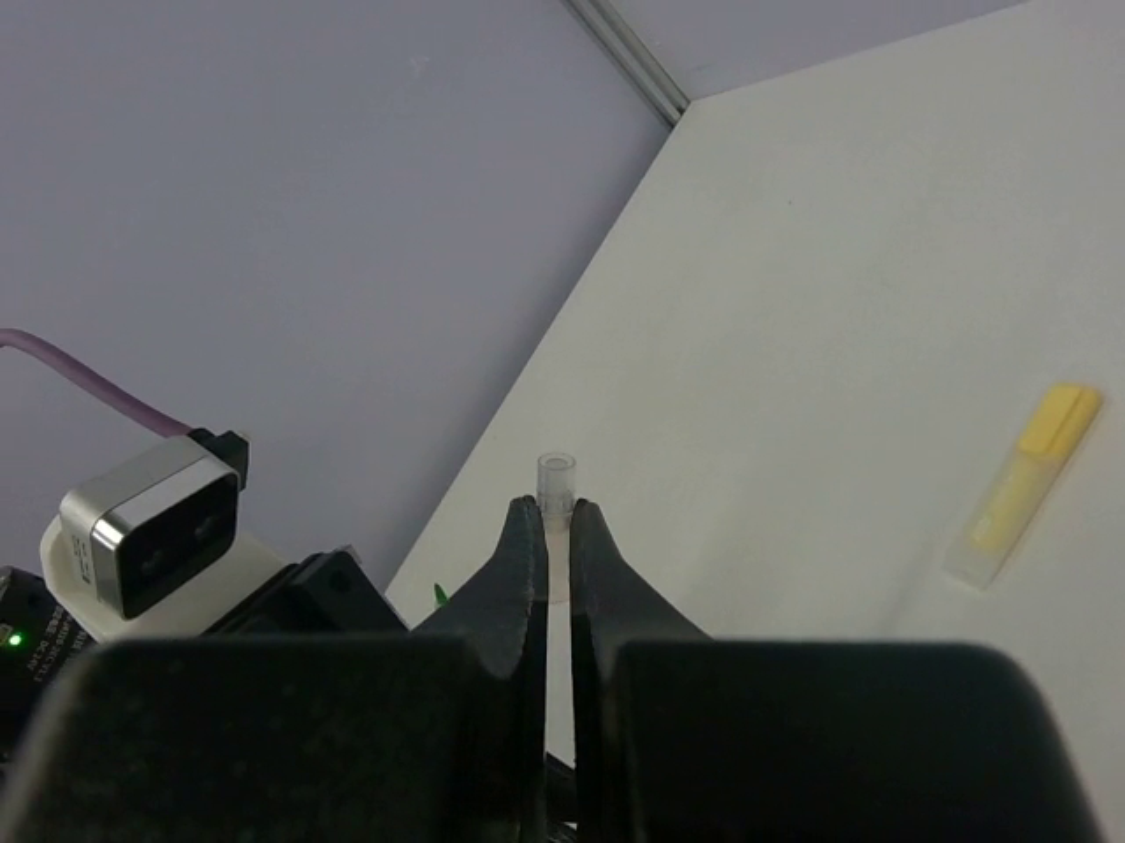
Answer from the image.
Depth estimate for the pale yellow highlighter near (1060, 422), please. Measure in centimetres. ~34.4 cm.
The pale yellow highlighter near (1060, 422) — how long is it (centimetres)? ~11.6 cm.
